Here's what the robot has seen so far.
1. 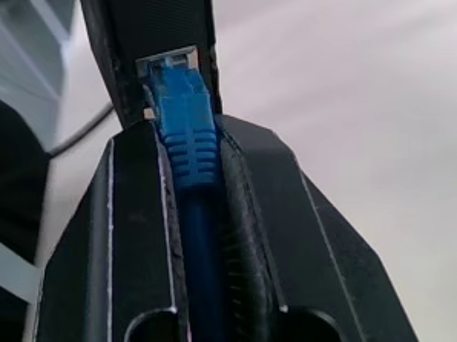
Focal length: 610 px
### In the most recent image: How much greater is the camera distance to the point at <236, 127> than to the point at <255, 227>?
0.020 m.

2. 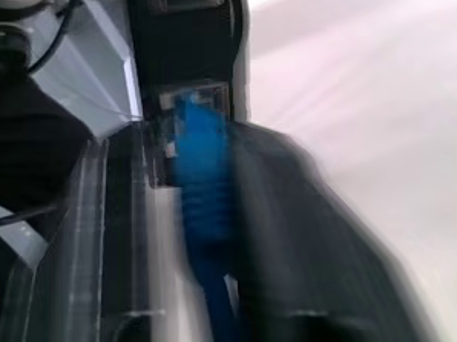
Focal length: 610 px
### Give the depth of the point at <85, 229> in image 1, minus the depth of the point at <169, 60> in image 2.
-0.030 m.

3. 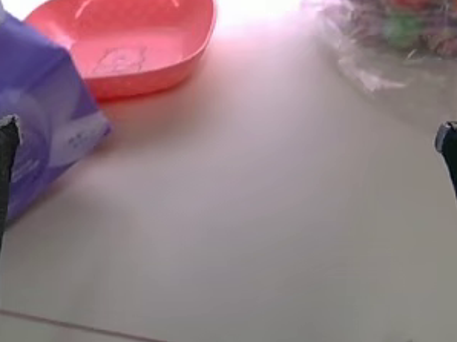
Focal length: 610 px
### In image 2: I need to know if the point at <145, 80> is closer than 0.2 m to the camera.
Yes.

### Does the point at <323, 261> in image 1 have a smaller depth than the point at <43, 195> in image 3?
Yes.

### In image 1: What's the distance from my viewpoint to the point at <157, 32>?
0.109 m.

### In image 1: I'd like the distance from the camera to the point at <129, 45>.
0.109 m.

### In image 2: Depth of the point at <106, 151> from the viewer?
0.089 m.

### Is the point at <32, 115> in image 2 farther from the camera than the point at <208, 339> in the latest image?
Yes.

